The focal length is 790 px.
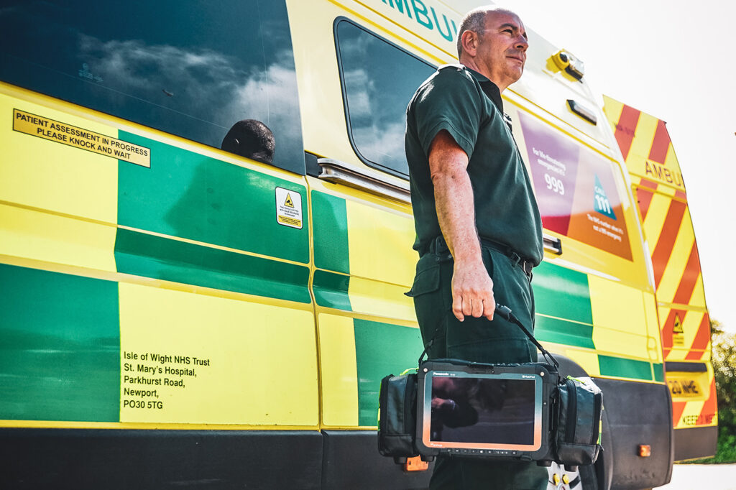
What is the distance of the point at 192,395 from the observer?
180cm

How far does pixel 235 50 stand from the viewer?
83.5 inches

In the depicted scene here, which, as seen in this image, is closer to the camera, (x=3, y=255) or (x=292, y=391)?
(x=3, y=255)

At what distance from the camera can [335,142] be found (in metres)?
2.39

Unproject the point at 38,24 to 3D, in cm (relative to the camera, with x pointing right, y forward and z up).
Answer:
(-70, 167, 47)

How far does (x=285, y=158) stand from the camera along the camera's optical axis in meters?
2.19

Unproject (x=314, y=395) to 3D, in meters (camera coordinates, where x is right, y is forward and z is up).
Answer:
(-0.14, 2.08, -0.40)

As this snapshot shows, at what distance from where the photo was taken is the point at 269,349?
199 cm

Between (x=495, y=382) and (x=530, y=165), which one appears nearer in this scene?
(x=495, y=382)

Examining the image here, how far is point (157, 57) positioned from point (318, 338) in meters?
0.83

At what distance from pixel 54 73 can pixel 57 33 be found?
0.30 feet

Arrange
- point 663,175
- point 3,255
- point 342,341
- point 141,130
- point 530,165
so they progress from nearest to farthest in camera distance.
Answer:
point 3,255 → point 141,130 → point 342,341 → point 530,165 → point 663,175

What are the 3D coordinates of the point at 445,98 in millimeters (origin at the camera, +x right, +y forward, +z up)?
(195, 1994, 370)

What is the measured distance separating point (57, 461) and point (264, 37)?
49.7 inches

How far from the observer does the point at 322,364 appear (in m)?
2.12

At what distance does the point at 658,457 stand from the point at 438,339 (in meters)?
2.00

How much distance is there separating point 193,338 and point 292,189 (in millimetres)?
544

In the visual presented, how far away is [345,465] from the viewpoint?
2121 mm

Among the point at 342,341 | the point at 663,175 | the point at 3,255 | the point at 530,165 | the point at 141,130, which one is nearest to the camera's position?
the point at 3,255

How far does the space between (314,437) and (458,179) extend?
0.76 m

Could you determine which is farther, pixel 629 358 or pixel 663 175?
pixel 663 175

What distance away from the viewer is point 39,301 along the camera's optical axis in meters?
1.55

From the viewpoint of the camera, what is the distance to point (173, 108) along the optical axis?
75.5 inches
